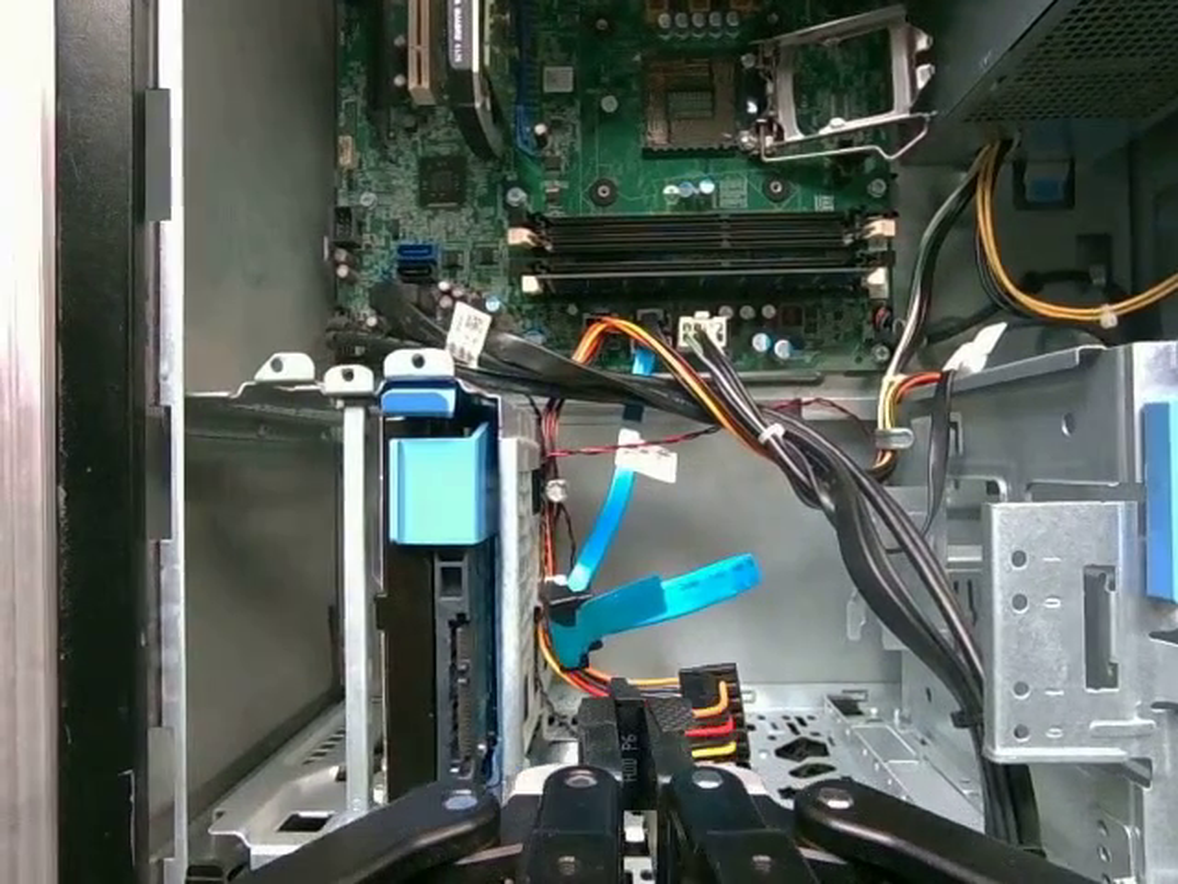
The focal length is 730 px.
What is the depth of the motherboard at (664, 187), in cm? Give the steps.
Actual size ≈ 24.2 cm
Endpoints: (337, 187), (889, 187)
Size in pixels = 889 − 337 = 552 px
Distance = focal length × actual size / size in pixels = 730 × 24.2 / 552 = 32.0 cm
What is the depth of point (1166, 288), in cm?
25.6
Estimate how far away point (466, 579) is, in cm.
18.4
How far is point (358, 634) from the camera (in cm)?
18.3
